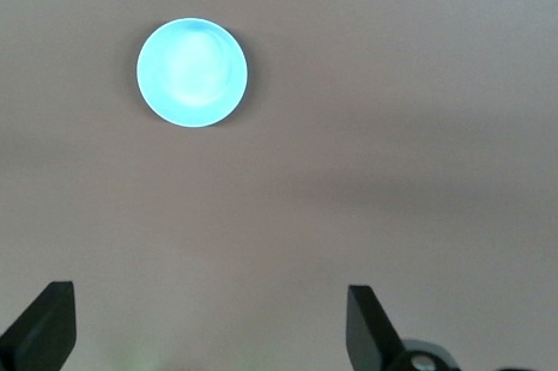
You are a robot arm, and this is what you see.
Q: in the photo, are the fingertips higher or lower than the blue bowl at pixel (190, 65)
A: lower
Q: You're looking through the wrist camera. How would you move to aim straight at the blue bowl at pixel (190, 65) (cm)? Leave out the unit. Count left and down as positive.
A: [+5.0, -8.7]
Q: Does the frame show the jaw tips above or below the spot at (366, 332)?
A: above
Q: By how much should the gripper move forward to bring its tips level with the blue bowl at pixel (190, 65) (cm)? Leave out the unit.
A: 39.0
